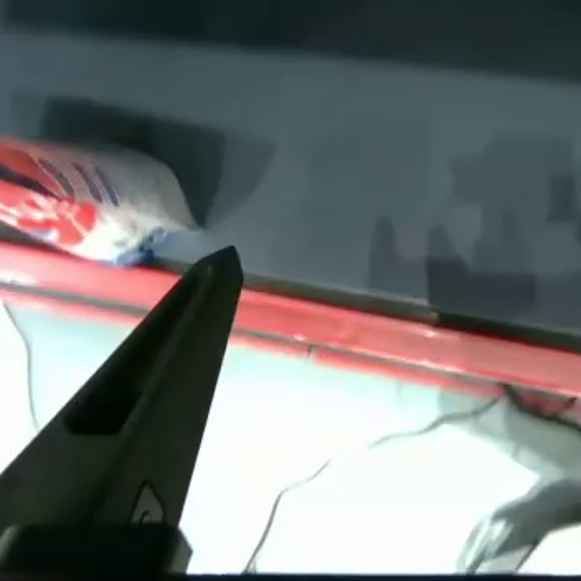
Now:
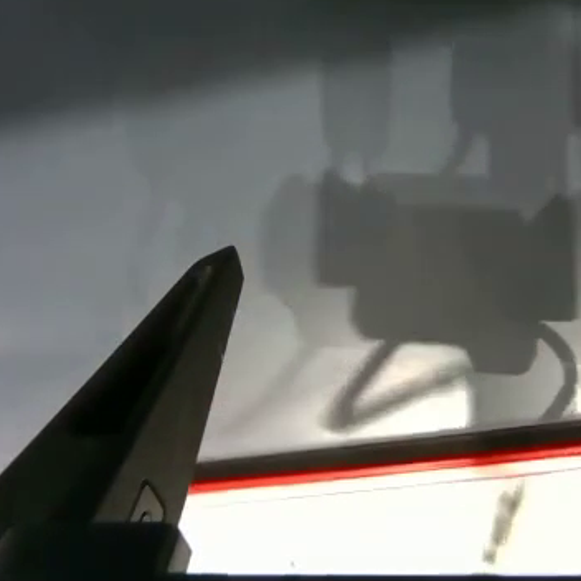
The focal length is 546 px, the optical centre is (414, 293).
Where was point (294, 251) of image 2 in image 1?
[506, 182]
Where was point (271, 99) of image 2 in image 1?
[526, 88]
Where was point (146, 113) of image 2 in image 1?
[442, 70]
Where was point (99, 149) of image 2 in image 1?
[402, 81]
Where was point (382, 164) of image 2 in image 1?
out of view
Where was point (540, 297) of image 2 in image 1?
out of view
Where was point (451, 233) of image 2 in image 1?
out of view
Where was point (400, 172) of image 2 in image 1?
out of view
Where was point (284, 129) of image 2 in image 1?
[528, 108]
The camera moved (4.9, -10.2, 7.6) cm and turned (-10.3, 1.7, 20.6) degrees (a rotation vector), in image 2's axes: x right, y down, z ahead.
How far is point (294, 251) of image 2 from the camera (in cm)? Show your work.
Match in image 1: (506, 182)
Lens distortion: small
Corrected for the turn = (506, 182) rotated by (10.3, -1.7, -20.6) degrees = (429, 53)
Disparity in y = 53 - 251 = -198 px
Pixels from centre = 53 - 293 = -240 px
Depth = (focal length × move down - pixels from centre × move ahead) / disparity = (546 × (-10.2) - (-240) × 7.6) / (-198) = (-5569.2 - (-1824)) / (-198) = -3745.2 / (-198) = 18.9 cm
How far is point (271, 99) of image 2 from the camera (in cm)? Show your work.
Match in image 1: (526, 88)
Lens distortion: small
Corrected for the turn = (526, 88) rotated by (10.3, -1.7, -20.6) degrees = (414, -57)
Disparity in y = -57 - 99 = -156 px
Pixels from centre = -57 - 293 = -350 px
Depth = (focal length × move down - pixels from centre × move ahead) / disparity = (546 × (-10.2) - (-350) × 7.6) / (-156) = (-5569.2 - (-2660)) / (-156) = -2909.2 / (-156) = 18.6 cm
